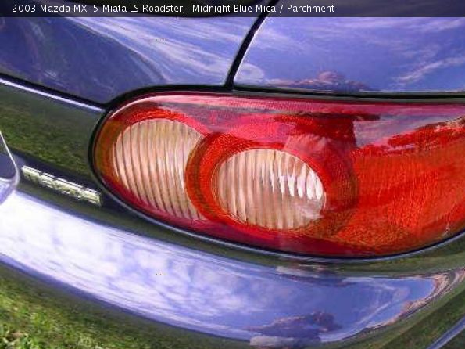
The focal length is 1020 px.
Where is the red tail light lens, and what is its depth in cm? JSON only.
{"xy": [313, 168], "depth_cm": 86.4}
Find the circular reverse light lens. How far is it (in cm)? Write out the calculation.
Pixel: (269, 189)
Edge pixels: (215, 177), (324, 202)
Span in the image = √((324 - 215)² + (202 - 177)²) = 112 px
Real span ≈ 9.6 cm
Depth = focal length · real span / span in the image = 1020 · 9.6 / 112 = 87.4 cm
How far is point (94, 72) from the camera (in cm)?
87.5
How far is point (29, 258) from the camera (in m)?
0.985
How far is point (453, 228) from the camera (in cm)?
93.8
